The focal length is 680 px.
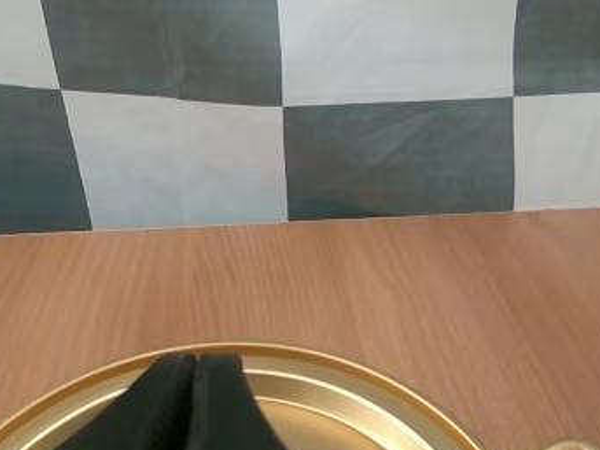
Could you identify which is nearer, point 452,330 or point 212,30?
point 452,330

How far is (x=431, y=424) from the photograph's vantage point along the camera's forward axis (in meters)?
0.215

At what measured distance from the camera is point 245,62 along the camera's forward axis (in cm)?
43.5

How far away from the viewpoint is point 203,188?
0.481m

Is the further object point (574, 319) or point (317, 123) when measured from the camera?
point (317, 123)

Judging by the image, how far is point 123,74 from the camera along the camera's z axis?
443 millimetres

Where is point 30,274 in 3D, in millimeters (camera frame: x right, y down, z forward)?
(-166, 30, 412)

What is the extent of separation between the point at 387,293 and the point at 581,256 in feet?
0.418

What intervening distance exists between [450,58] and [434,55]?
0.011 m

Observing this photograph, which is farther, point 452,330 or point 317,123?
point 317,123

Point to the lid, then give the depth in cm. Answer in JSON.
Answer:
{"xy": [375, 428], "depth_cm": 21.9}

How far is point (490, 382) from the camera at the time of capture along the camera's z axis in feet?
1.081

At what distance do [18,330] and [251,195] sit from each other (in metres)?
0.181

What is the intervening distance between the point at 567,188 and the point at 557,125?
0.045 meters

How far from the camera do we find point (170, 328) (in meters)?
0.367

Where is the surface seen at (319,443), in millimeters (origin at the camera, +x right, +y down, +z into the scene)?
(6, 70, 220)

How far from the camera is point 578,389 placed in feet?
1.065

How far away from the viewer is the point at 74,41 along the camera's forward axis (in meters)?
0.436
